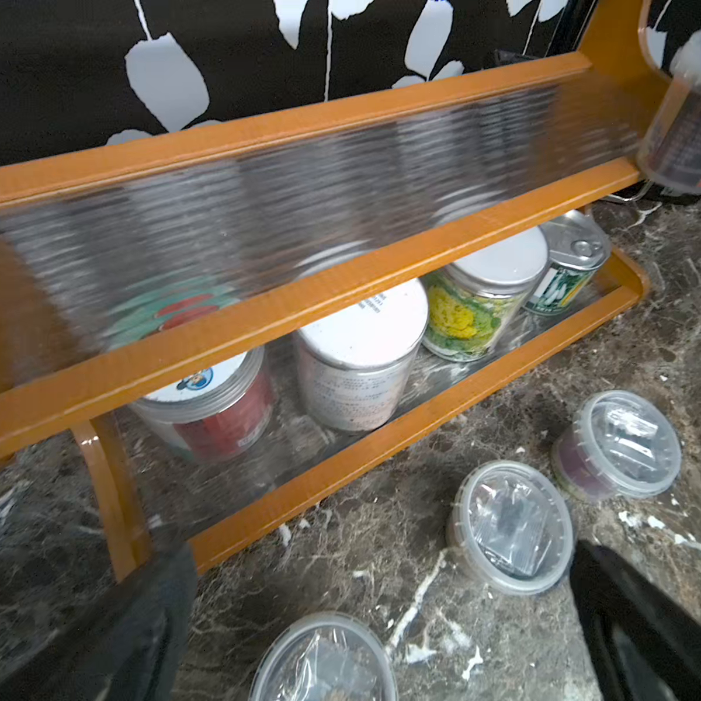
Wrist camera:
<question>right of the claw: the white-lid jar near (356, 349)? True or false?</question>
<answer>False.</answer>
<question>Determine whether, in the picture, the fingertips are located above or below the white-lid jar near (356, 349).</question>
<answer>Below.</answer>
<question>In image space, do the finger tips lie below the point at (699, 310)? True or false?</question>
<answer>True.</answer>
